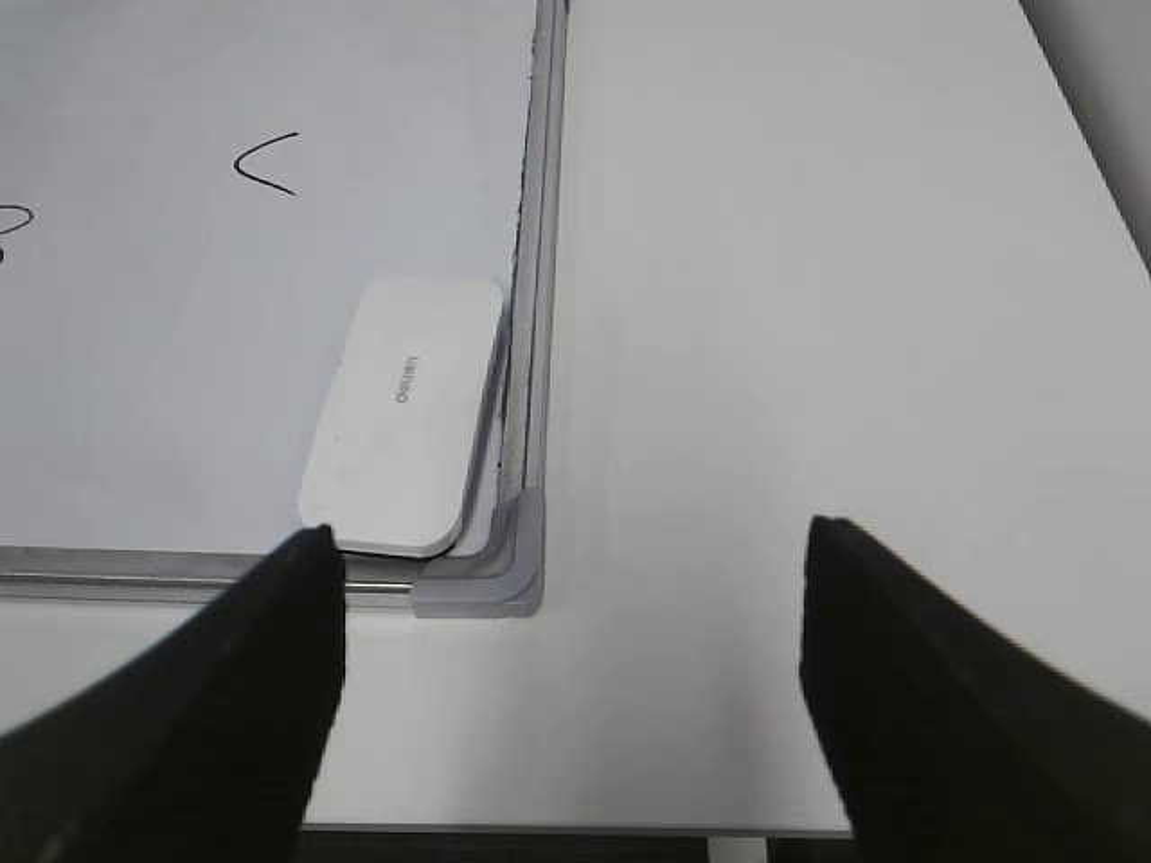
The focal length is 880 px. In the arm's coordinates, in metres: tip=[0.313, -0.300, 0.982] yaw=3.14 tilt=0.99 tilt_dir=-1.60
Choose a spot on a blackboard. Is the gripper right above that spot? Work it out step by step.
Blackboard: pixel (481, 579)
Spot straight below the gripper: (544, 808)
Error right in the image ≈ -0.023 m
Error up in the image ≈ 0.077 m
Image right, in the arm's axes = (cos(yaw), sin(yaw)) = (cos(3.14), sin(3.14)) = (-1.000, 0.002)
Image up, in the arm's axes = (-sin(yaw), cos(yaw)) = (-0.002, -1.000)
Move = error right × image right + error up × image up = -0.023 × (-1.000, 0.002) + 0.077 × (-0.002, -1.000) = (0.023, -0.077) m
New position = tip + move = (0.313, -0.300) + (0.023, -0.077) = (0.336, -0.377) m
Distance to move = √(0.023² + (-0.077)²) = 0.080 m
Lined up (within 0.02 m)? 0.080 ≥ 0.02, so no
